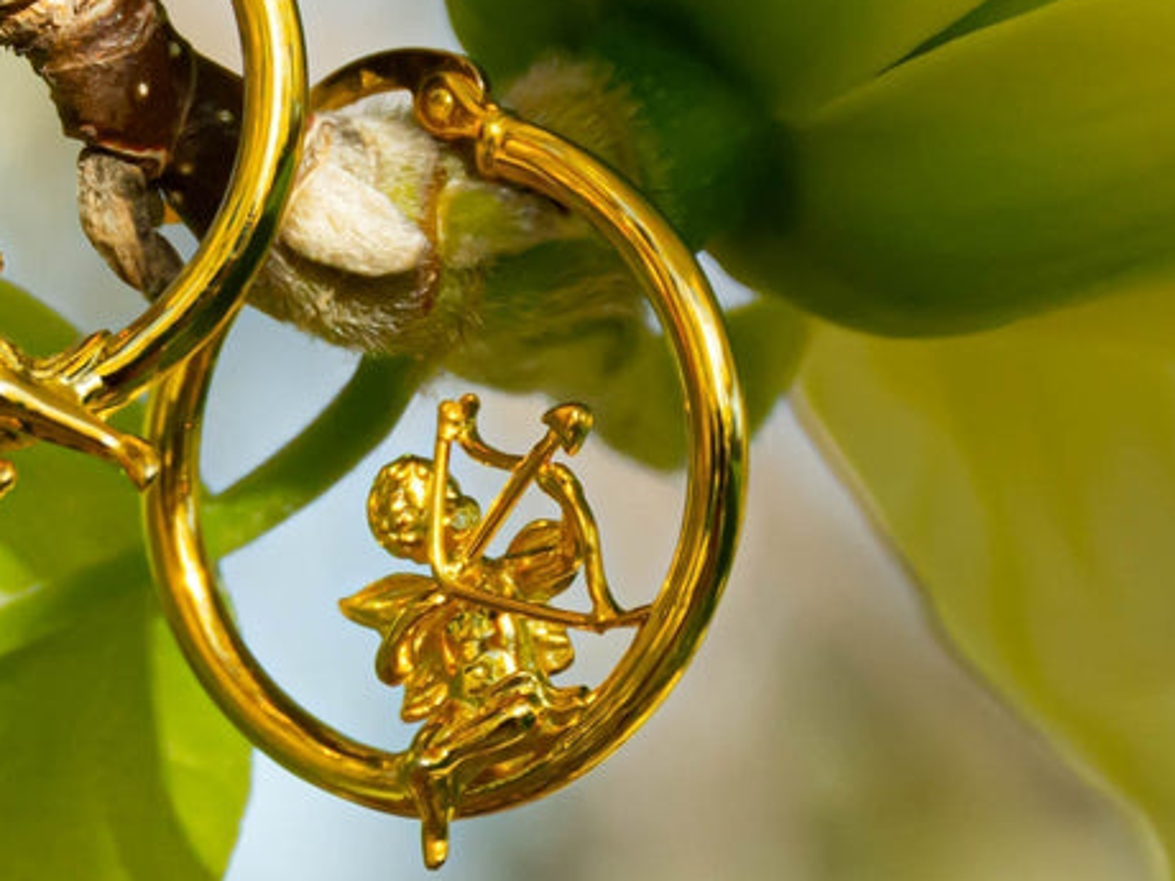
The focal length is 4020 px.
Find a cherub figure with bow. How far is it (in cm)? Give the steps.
Position in the image: (484, 601)
Opposite edges: (443, 861), (478, 402)
Span in the image = √((478 − 443)² + (861 − 402)²) = 460 px
True span ≈ 1.5 cm
Distance = focal length × true span ÷ span in the image = 4020 × 1.5 ÷ 460 = 13.1 cm
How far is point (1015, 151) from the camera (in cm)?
12.8
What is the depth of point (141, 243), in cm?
13.0
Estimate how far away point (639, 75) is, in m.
0.135
